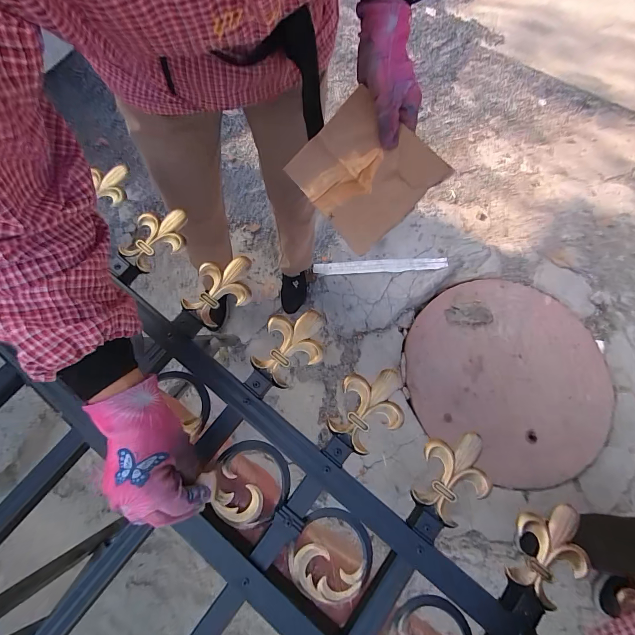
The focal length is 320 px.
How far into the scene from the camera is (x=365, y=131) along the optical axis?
396 mm

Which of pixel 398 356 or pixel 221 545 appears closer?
pixel 221 545

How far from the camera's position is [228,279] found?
0.474 metres

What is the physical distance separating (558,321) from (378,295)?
0.610m

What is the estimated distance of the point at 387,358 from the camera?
106.7 centimetres

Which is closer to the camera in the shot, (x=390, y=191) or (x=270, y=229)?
(x=390, y=191)

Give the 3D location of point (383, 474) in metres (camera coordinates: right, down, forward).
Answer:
(0.199, 0.472, 0.977)

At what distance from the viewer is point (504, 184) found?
126.2 cm

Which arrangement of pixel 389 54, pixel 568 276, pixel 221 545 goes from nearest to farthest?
pixel 389 54
pixel 221 545
pixel 568 276

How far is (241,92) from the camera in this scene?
43.5 cm

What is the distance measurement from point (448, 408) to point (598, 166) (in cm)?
116.9

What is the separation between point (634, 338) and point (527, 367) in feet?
1.288

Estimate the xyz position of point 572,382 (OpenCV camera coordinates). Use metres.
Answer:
(0.819, 0.209, 1.040)

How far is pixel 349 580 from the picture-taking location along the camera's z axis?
0.380 meters

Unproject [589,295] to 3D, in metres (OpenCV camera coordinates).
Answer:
(0.932, -0.074, 1.110)

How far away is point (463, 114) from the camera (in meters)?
1.338

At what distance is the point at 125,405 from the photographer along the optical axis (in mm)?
287

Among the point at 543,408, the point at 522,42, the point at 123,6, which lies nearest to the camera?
the point at 123,6

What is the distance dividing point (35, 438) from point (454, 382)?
4.312 feet

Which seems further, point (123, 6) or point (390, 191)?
point (390, 191)

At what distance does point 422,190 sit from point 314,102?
0.200m

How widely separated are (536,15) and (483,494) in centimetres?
211.1

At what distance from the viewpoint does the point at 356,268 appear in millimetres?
1138
